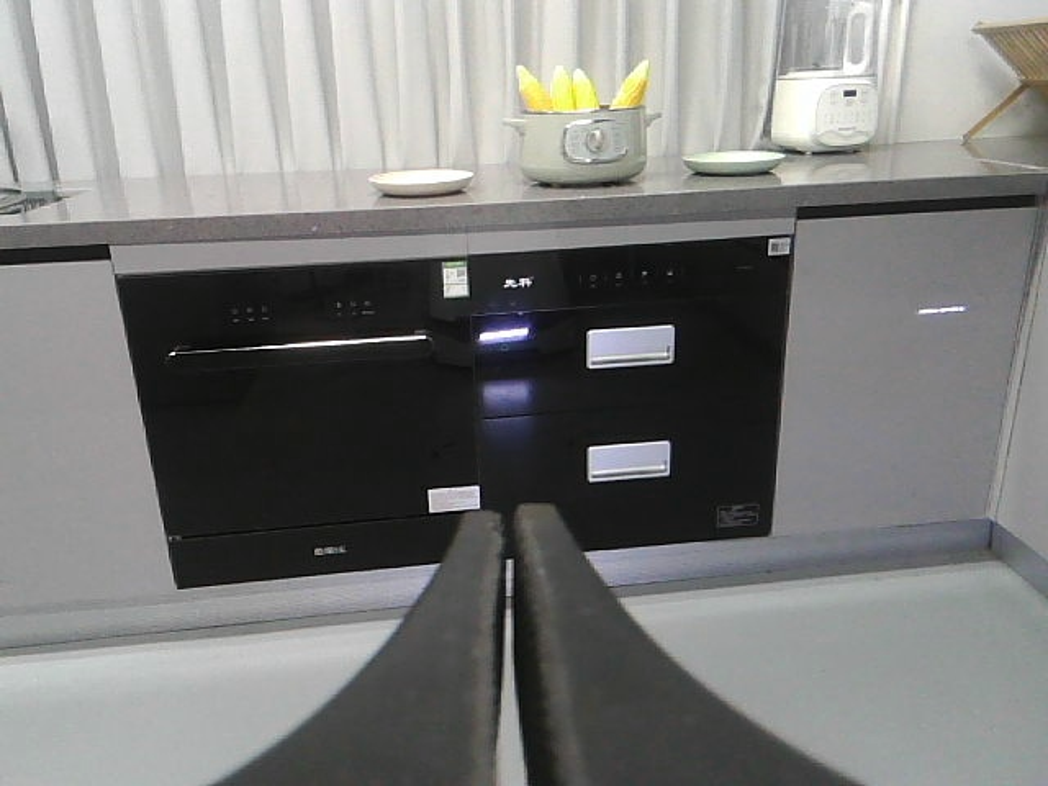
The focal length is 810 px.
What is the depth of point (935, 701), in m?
1.369
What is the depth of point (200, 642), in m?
1.594
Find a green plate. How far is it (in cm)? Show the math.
Position in the image: (732, 161)
Edges: (685, 163), (780, 163)
Apparent size = 780 - 685 = 95 px
True size: about 17.7 cm
Depth = focal length * true size / apparent size = 810 * 17.7 / 95 = 150.9 cm
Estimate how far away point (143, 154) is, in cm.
191.4
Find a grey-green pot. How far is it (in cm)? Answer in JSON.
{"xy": [575, 151], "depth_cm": 145.1}
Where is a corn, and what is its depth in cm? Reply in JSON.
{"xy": [572, 85], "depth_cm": 164.2}
